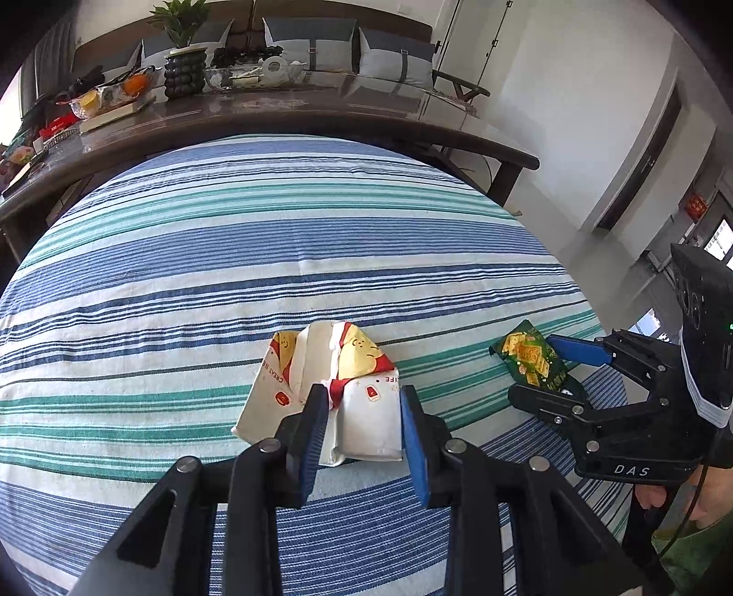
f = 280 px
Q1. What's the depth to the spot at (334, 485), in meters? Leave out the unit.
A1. 0.115

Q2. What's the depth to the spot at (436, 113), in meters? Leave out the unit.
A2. 0.530

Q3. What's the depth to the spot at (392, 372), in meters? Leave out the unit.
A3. 0.126

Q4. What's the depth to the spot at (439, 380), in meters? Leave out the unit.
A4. 0.160

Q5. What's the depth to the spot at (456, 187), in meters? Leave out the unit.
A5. 0.335

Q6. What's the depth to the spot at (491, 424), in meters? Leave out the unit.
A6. 0.149

